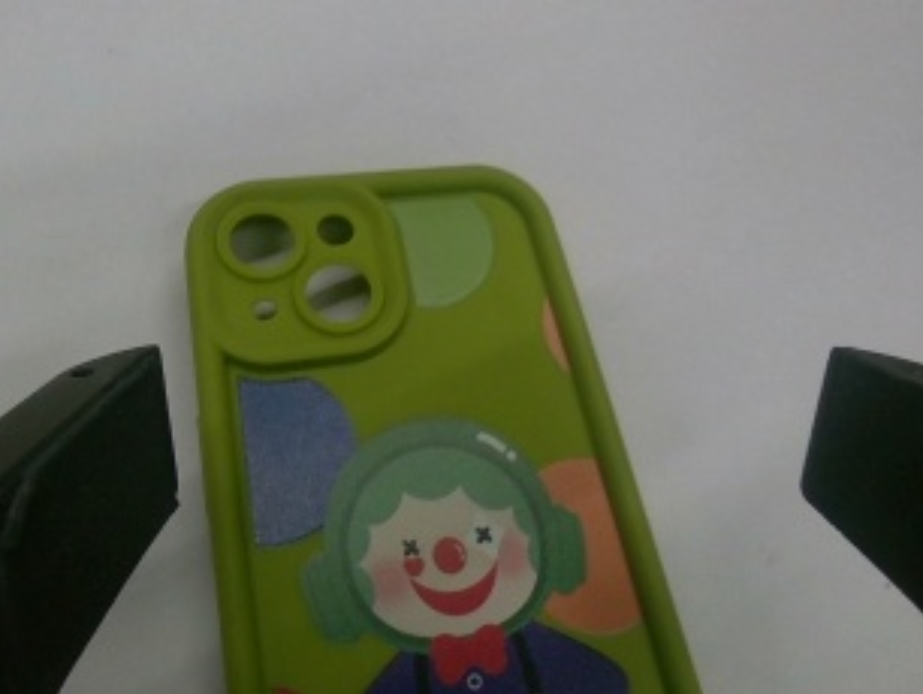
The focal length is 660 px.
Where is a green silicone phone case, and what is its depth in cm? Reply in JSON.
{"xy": [444, 589], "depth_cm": 11.1}
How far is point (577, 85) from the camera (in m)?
0.176
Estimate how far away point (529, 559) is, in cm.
11.5
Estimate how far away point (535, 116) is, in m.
0.169
